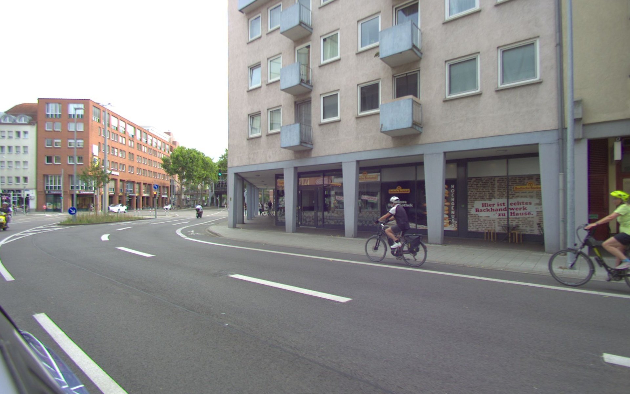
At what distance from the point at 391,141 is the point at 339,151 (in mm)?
2604

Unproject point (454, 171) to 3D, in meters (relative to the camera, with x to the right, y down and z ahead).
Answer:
(6.47, -1.05, 14.68)

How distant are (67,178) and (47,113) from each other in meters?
13.4

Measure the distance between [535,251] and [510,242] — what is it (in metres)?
2.22

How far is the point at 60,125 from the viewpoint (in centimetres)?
6984

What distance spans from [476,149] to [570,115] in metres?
3.08

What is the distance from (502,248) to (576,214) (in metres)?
2.26

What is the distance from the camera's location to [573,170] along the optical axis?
9.65 metres

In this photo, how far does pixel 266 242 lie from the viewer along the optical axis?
46.1ft

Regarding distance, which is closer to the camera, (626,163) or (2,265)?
(2,265)

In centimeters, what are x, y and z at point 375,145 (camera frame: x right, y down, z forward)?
(277, -207, 1386)

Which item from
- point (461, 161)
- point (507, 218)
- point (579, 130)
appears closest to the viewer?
point (579, 130)

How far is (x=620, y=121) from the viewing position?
9.00 meters

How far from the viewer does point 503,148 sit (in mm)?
12110

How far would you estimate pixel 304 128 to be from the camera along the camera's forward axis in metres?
16.4

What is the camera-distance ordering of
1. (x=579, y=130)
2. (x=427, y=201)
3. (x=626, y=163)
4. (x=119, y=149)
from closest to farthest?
(x=579, y=130) < (x=626, y=163) < (x=427, y=201) < (x=119, y=149)

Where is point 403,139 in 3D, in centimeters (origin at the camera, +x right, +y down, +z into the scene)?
(374, -218, 1310)

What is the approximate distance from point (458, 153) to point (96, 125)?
2989 inches

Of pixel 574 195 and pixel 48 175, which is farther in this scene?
pixel 48 175

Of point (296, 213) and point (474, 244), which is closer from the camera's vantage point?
point (474, 244)

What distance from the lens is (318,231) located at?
17.3 meters

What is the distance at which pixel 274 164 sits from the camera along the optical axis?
1797cm

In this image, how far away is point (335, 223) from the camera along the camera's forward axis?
62.0 feet
